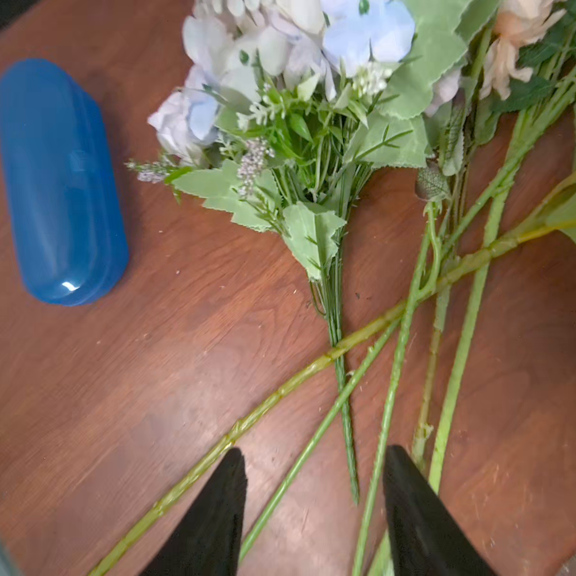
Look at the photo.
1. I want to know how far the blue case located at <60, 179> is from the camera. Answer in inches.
Estimated at 8.2 in.
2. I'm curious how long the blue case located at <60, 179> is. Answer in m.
About 0.160 m, I think.
